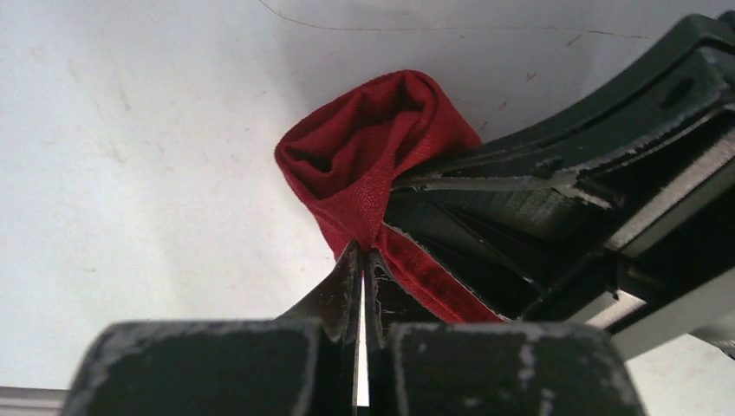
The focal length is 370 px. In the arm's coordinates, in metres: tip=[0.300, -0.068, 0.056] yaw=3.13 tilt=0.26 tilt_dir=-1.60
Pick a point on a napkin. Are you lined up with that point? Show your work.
Napkin: at (373, 147)
Where the gripper would land: (365, 190)
Error right in the picture ≈ 0.004 m
Error up in the picture ≈ 0.037 m
Picture right, in the arm's axes = (cos(yaw), sin(yaw)) = (cos(3.13), sin(3.13)) = (-1.000, 0.012)
Picture up, in the arm's axes = (-sin(yaw), cos(yaw)) = (-0.012, -1.000)
Move = error right × picture right + error up × picture up = 0.004 × (-1.000, 0.012) + 0.037 × (-0.012, -1.000) = (-0.004, -0.037) m
Target = tip + move = (0.300, -0.068) + (-0.004, -0.037) = (0.296, -0.105) m
Length of the move = √((-0.004)² + (-0.037)²) = 0.037 m
Lined up (within 0.02 m)? 0.037 ≥ 0.02, so no
